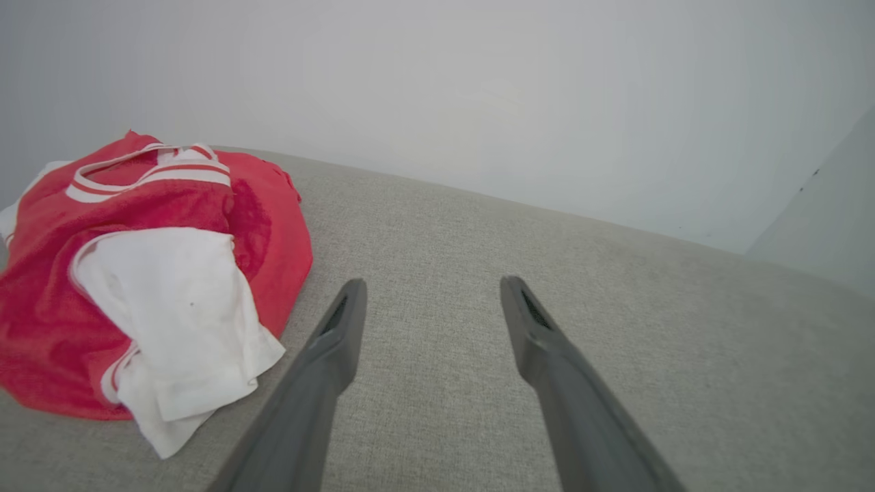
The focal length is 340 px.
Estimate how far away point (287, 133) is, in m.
0.564
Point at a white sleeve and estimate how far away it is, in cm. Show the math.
Location: (159, 275)
Opposite edges: (134, 230), (216, 408)
Apparent span = sqrt((216 - 134)**2 + (408 - 230)**2) = 196 px
True span ~ 10.0 cm
Depth = focal length * true span / apparent span = 340 * 10.0 / 196 = 17.3 cm
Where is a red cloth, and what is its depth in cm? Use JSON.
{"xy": [62, 342], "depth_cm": 15.0}
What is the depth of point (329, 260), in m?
0.274
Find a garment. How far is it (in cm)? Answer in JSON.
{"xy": [153, 226], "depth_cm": 18.6}
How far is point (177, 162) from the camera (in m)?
0.201
